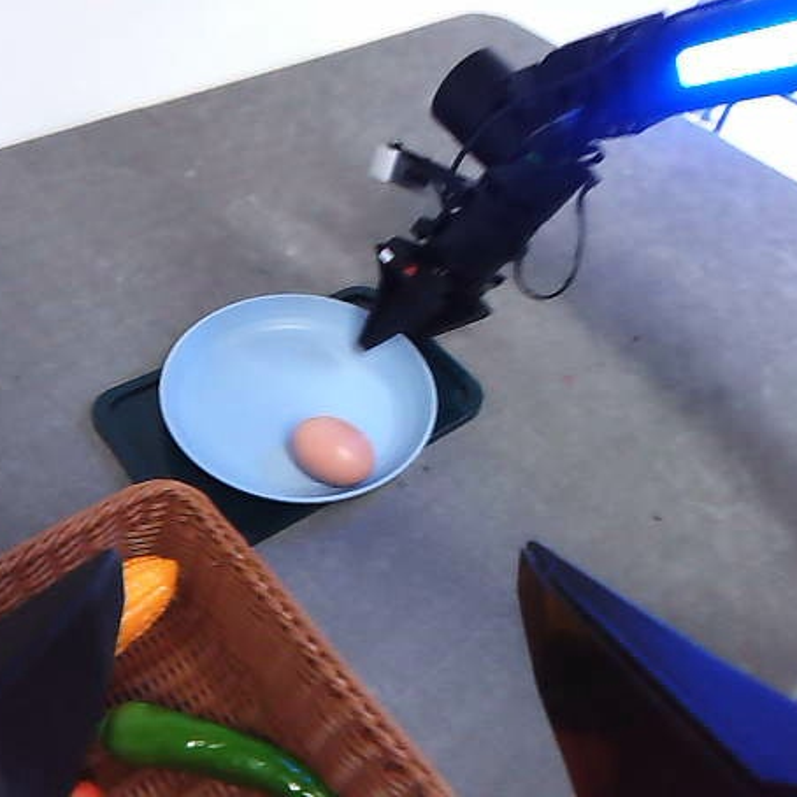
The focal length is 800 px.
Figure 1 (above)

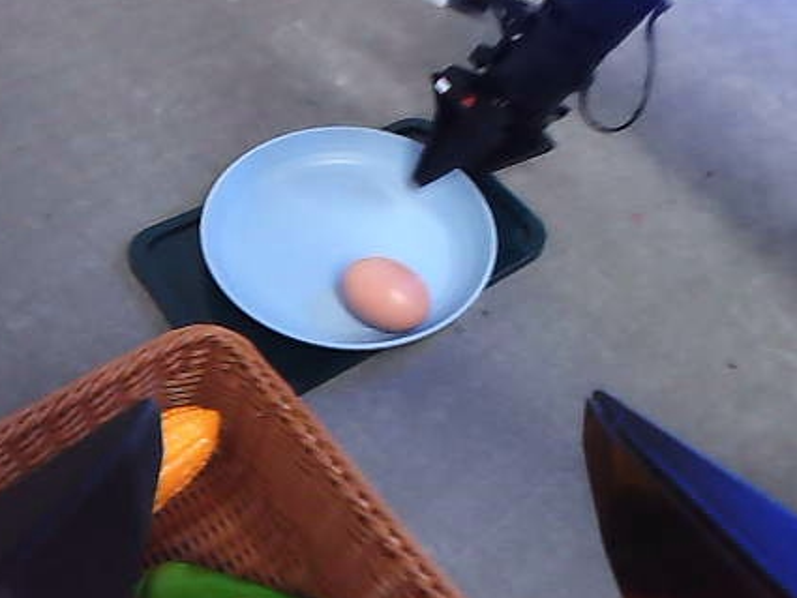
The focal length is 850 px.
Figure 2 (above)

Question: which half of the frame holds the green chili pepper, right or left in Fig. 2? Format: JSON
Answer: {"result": "left"}

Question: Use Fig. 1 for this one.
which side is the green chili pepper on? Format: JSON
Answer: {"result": "left"}

